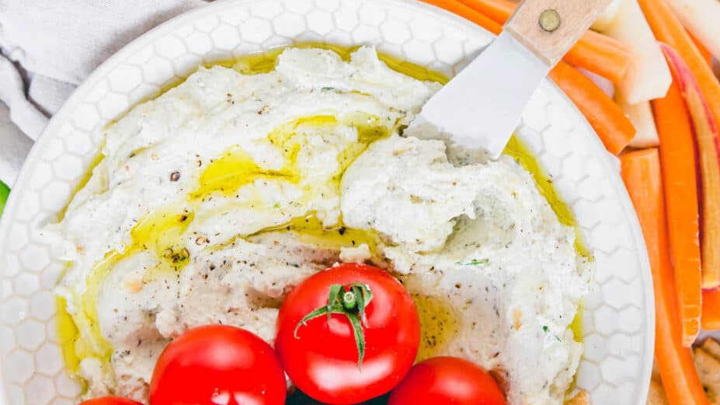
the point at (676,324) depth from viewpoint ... 35.8cm
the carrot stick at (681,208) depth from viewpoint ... 35.6cm
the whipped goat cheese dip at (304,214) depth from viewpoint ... 32.9cm
